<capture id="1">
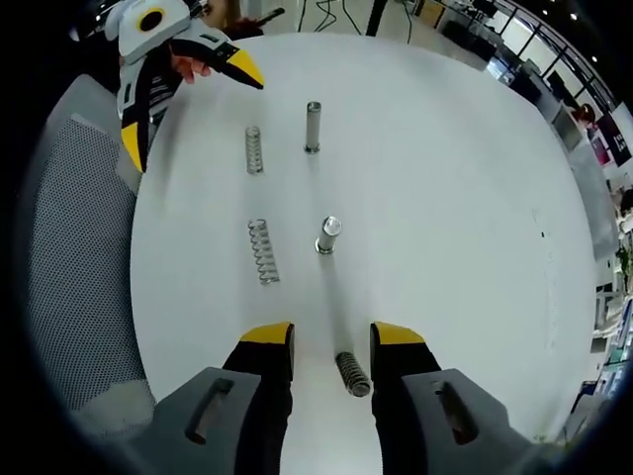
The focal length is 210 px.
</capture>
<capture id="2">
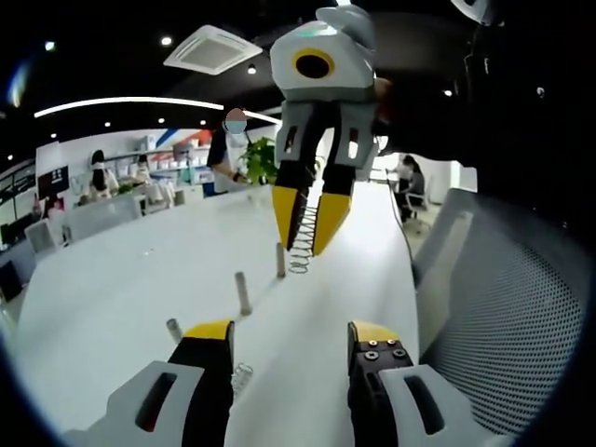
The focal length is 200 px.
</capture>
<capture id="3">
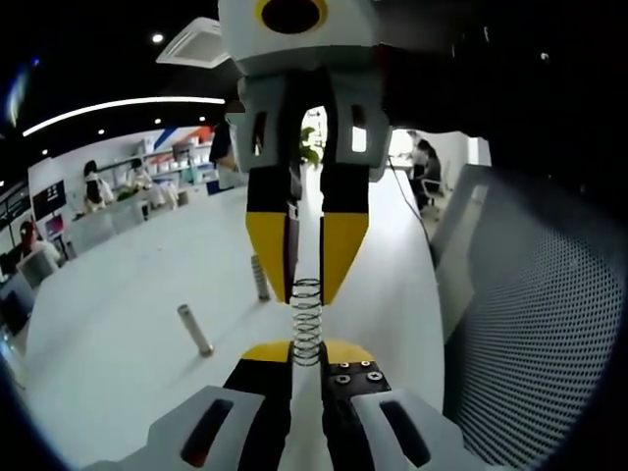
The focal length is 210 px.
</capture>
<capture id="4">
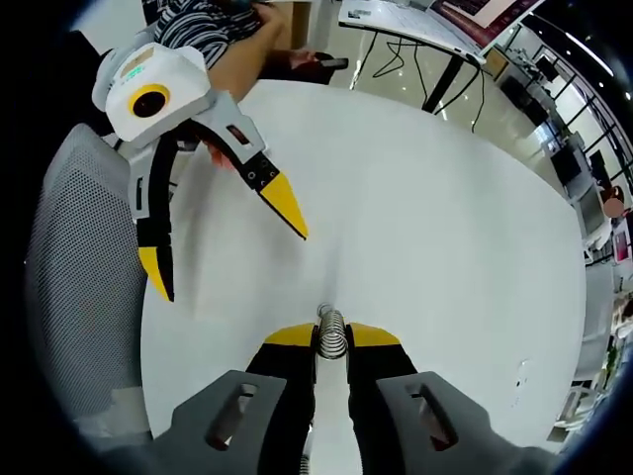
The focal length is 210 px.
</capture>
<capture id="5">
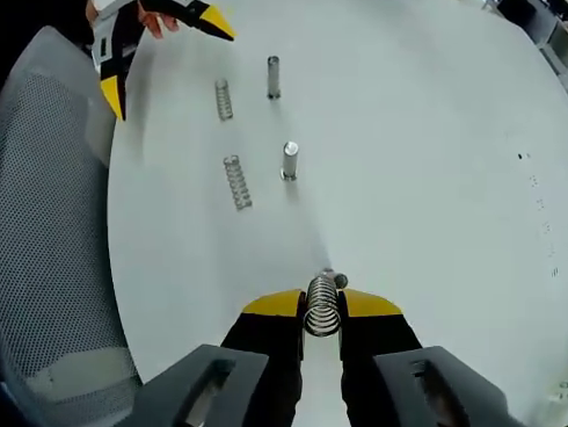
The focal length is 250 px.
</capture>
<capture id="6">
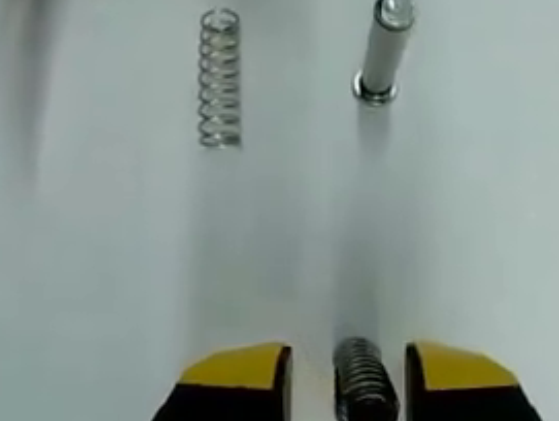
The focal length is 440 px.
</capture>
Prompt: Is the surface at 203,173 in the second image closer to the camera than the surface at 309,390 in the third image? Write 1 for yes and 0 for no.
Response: 0

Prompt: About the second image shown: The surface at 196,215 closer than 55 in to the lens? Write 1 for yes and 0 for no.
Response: 1

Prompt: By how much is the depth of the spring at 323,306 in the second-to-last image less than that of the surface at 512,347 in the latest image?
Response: 1.1 in

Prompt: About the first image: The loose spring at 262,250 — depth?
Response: 6.6 in

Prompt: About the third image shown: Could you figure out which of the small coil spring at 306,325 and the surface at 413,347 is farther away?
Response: the surface at 413,347

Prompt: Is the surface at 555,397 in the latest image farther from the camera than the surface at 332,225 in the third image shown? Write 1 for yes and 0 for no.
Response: 1

